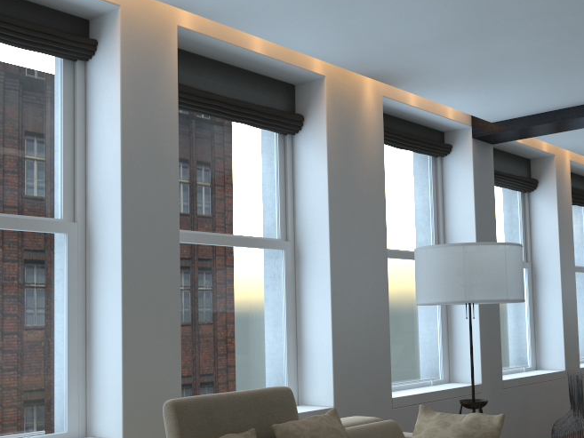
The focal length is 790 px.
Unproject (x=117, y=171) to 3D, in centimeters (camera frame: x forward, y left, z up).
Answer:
(426, 93, 26)

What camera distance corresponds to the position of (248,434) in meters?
3.57

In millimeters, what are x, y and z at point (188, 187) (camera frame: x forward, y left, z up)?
(5070, 663, 197)

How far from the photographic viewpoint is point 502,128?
22.9ft

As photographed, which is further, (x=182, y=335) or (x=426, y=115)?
(x=426, y=115)

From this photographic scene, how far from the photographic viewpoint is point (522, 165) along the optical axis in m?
8.56

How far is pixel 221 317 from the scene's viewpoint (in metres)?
5.12

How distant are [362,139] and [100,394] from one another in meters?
2.75

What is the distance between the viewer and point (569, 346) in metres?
8.38

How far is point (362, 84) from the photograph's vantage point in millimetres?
5971

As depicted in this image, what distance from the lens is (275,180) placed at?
224 inches

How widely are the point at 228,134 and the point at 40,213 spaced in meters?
1.54

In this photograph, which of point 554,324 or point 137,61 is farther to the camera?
point 554,324

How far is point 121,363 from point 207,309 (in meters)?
1.00

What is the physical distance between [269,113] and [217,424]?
2.56 metres

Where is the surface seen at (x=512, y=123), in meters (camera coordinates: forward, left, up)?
(6.92, -1.94, 0.84)

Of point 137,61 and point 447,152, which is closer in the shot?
point 137,61

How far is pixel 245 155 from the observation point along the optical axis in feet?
18.0

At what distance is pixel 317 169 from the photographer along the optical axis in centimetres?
562

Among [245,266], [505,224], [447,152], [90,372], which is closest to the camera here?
[90,372]

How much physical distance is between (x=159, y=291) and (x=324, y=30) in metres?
1.83

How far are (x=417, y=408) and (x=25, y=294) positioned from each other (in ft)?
10.8

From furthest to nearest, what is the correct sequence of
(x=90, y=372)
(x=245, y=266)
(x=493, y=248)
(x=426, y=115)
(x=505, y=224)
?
(x=505, y=224) → (x=426, y=115) → (x=245, y=266) → (x=493, y=248) → (x=90, y=372)
